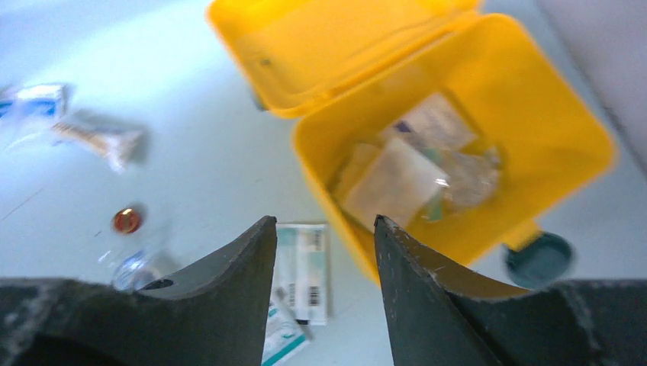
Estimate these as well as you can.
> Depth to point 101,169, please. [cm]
35.6 cm
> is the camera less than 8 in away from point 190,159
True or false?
False
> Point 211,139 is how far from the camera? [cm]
36.7 cm
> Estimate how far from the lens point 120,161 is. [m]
0.351 m
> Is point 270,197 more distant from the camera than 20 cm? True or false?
True
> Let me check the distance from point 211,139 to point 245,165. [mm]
48 mm
